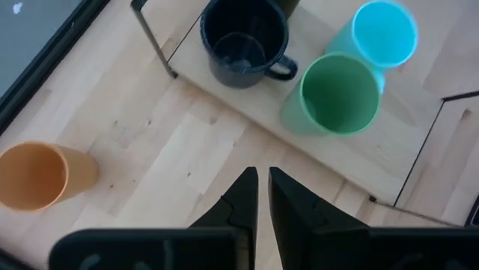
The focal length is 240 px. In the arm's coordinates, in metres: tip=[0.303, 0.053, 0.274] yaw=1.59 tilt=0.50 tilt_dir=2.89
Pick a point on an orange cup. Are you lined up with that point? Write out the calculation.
Orange cup: at (49, 172)
Where the gripper would land: (223, 173)
Offset right in the picture ~ -0.244 m
Offset up in the picture ~ 0.002 m
Picture right, in the arm's axes = (cos(yaw), sin(yaw)) = (cos(1.59), sin(1.59)) = (-0.019, 1.000)
Picture up, in the arm's axes = (-sin(yaw), cos(yaw)) = (-1.000, -0.019)
Move = offset right * picture right + offset up * picture up = -0.244 * (-0.019, 1.000) + 0.002 * (-1.000, -0.019) = (0.003, -0.244) m
Target = tip + move = (0.303, 0.053) + (0.003, -0.244) = (0.306, -0.191) m
Length of the move = sqrt(0.003**2 + (-0.244)**2) = 0.244 m
Lined up (within 0.02 m)? 0.244 >= 0.02, so no
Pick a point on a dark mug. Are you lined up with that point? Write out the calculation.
Dark mug: at (243, 27)
Where the gripper would land: (223, 173)
Offset right in the picture ~ 0.022 m
Offset up in the picture ~ 0.204 m
Picture right, in the arm's axes = (cos(yaw), sin(yaw)) = (cos(1.59), sin(1.59)) = (-0.019, 1.000)
Picture up, in the arm's axes = (-sin(yaw), cos(yaw)) = (-1.000, -0.019)
Move = offset right * picture right + offset up * picture up = 0.022 * (-0.019, 1.000) + 0.204 * (-1.000, -0.019) = (-0.204, 0.018) m
Target = tip + move = (0.303, 0.053) + (-0.204, 0.018) = (0.099, 0.071) m
Length of the move = sqrt((-0.204)**2 + 0.018**2) = 0.205 m
Lined up (within 0.02 m)? 0.205 >= 0.02, so no
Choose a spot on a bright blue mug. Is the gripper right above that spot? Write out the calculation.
Bright blue mug: at (376, 37)
Where the gripper would land: (223, 173)
Offset right in the picture ~ 0.204 m
Offset up in the picture ~ 0.186 m
Picture right, in the arm's axes = (cos(yaw), sin(yaw)) = (cos(1.59), sin(1.59)) = (-0.019, 1.000)
Picture up, in the arm's axes = (-sin(yaw), cos(yaw)) = (-1.000, -0.019)
Move = offset right * picture right + offset up * picture up = 0.204 * (-0.019, 1.000) + 0.186 * (-1.000, -0.019) = (-0.190, 0.200) m
Target = tip + move = (0.303, 0.053) + (-0.190, 0.200) = (0.113, 0.253) m
Length of the move = sqrt((-0.190)**2 + 0.200**2) = 0.276 m
Lined up (within 0.02 m)? 0.276 >= 0.02, so no
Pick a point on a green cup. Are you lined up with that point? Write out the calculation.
Green cup: at (331, 105)
Where the gripper would land: (223, 173)
Offset right in the picture ~ 0.138 m
Offset up in the picture ~ 0.090 m
Picture right, in the arm's axes = (cos(yaw), sin(yaw)) = (cos(1.59), sin(1.59)) = (-0.019, 1.000)
Picture up, in the arm's axes = (-sin(yaw), cos(yaw)) = (-1.000, -0.019)
Move = offset right * picture right + offset up * picture up = 0.138 * (-0.019, 1.000) + 0.090 * (-1.000, -0.019) = (-0.093, 0.136) m
Target = tip + move = (0.303, 0.053) + (-0.093, 0.136) = (0.210, 0.189) m
Length of the move = sqrt((-0.093)**2 + 0.136**2) = 0.165 m
Lined up (within 0.02 m)? 0.165 >= 0.02, so no
